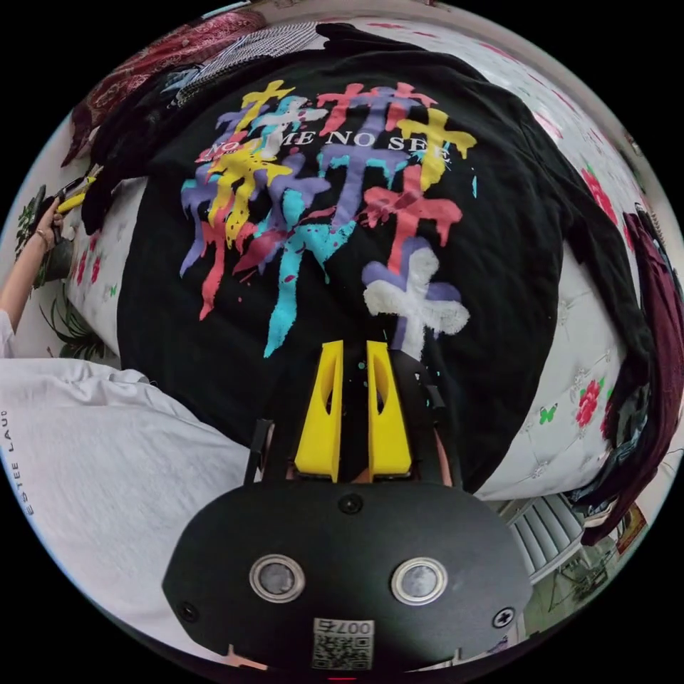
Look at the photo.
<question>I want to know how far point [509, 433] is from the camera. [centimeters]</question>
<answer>Depth: 16.1 cm.</answer>
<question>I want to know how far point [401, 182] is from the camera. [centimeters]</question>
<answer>Depth: 14.9 cm.</answer>
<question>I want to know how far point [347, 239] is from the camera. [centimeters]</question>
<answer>Depth: 16.4 cm.</answer>
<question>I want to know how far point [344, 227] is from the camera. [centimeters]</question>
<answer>Depth: 16.3 cm.</answer>
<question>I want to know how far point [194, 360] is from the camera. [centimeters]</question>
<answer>Depth: 19.5 cm.</answer>
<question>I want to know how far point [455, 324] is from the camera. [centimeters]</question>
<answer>Depth: 16.1 cm.</answer>
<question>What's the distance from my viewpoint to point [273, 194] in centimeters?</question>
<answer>It's about 16.2 cm away.</answer>
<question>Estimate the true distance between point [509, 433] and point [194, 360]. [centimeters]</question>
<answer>Somewhere around 36.4 cm.</answer>
